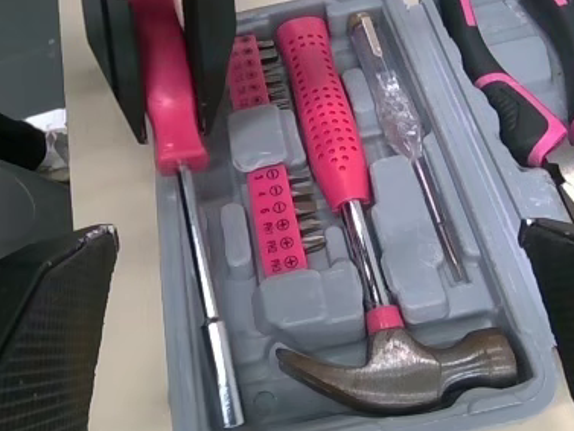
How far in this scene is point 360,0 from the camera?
0.27 meters

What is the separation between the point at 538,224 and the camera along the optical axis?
99 millimetres

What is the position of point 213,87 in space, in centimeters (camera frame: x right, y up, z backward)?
(-2.6, 4.5, -21.0)

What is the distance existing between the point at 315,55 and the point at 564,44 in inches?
4.07

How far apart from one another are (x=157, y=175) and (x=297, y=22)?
0.10 meters

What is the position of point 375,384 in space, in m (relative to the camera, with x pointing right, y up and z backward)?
(0.028, -0.052, -0.192)

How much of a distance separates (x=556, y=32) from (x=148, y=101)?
0.17 m

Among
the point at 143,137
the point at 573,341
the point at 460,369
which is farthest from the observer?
the point at 143,137

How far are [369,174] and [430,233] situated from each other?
33 mm

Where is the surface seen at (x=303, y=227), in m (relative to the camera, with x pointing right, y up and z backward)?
(0.006, -0.004, -0.222)

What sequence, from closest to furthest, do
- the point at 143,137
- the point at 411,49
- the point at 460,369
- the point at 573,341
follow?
the point at 573,341, the point at 460,369, the point at 143,137, the point at 411,49

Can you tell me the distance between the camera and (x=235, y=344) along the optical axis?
207 mm

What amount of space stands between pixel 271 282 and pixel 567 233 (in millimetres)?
131

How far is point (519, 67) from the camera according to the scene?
0.25 meters

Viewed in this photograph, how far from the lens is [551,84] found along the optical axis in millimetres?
247

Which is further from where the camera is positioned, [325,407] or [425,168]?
[425,168]

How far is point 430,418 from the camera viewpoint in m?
0.18

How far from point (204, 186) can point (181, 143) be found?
0.04 metres

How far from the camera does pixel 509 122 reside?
0.23 meters

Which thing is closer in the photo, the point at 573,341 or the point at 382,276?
the point at 573,341

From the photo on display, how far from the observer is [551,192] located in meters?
0.22

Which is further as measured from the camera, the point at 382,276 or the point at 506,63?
the point at 506,63

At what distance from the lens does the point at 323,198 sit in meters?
0.23
